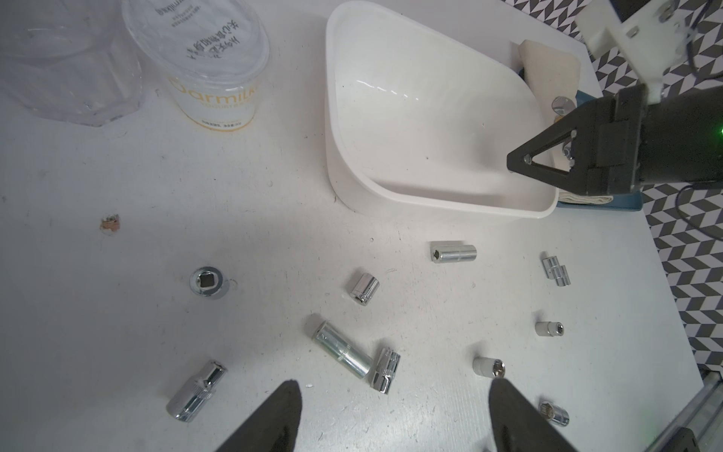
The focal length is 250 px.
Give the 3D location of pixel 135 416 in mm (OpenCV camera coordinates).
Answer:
(-139, 96, 145)

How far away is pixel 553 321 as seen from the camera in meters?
0.312

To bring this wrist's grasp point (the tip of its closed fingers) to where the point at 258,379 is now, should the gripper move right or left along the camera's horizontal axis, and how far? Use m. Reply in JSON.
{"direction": "left", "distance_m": 0.081}

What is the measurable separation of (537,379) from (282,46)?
41.9cm

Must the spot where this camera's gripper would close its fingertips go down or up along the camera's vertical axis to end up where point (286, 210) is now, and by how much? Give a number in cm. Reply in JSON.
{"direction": "up", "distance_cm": 7.1}

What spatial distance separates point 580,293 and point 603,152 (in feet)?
0.802

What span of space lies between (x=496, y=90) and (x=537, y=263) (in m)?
0.208

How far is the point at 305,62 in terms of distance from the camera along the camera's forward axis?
252 mm

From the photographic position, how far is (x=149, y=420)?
14.7 cm

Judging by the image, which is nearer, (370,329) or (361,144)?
(370,329)

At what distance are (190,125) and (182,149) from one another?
0.80 inches

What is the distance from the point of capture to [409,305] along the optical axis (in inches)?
9.29

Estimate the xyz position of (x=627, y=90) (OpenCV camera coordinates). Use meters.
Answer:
(0.169, -0.093, 0.170)

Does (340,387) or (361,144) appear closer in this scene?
(340,387)

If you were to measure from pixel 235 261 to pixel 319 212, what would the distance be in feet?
0.246

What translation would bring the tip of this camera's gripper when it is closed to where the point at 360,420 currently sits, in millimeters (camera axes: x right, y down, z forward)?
(-13, 81, 99)

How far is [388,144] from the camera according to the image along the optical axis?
27.3cm

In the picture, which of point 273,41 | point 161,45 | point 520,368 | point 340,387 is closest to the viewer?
point 161,45

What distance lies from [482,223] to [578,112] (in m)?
0.124

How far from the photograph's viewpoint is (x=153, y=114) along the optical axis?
185mm

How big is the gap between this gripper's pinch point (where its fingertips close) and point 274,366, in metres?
0.117

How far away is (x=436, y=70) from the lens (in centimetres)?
27.9

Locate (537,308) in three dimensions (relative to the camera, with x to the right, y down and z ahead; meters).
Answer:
(0.193, 0.080, 0.306)

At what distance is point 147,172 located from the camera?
0.175m

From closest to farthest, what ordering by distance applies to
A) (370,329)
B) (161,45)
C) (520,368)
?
(161,45), (370,329), (520,368)

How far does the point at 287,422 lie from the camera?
81 millimetres

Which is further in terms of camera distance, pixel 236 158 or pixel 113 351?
pixel 236 158
